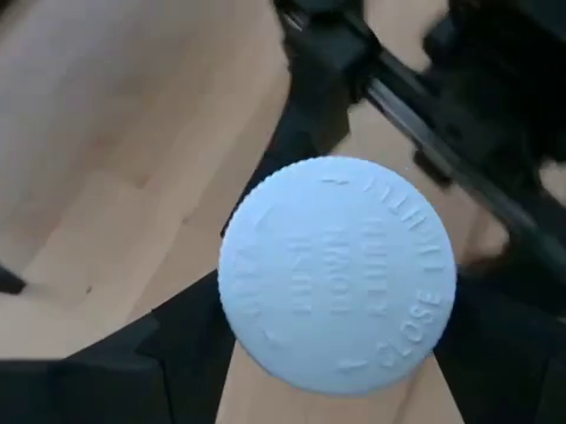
### Is the point at (415, 110) farther from the camera than the point at (61, 157), or is it the other way around?
A. the point at (415, 110)
B. the point at (61, 157)
B

### Is the point at (221, 123) farther from the camera than the point at (363, 95), or is it the other way around?
A. the point at (363, 95)
B. the point at (221, 123)
B

### Is the point at (84, 123) farther from the camera than the point at (451, 191), or is it the other way around?
A. the point at (84, 123)
B. the point at (451, 191)
A

### Find the distance between the point at (50, 140) and the camera.
A. 546mm
B. 332mm
B

